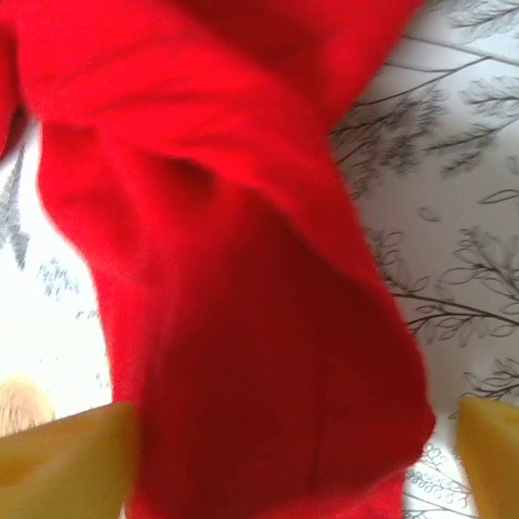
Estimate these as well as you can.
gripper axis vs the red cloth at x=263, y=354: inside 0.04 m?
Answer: Yes.
